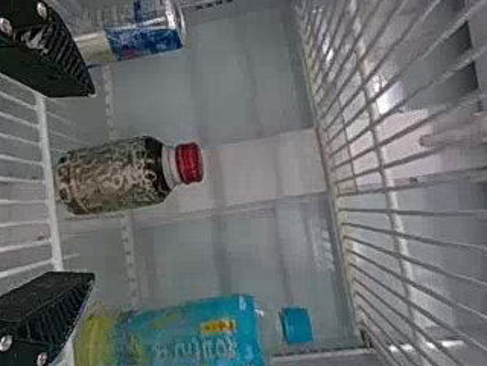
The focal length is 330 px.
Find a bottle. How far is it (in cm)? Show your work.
Position in the image: (114, 177)
Edges: (57, 185), (202, 161)
Apparent size = √((202 − 57)² + (185 − 161)²) = 147 px
Real size ≈ 13.1 cm
Distance = focal length × real size ÷ apparent size = 330 × 13.1 ÷ 147 = 29.4 cm
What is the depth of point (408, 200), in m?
0.41
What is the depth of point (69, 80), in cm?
15.6
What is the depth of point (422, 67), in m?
0.42
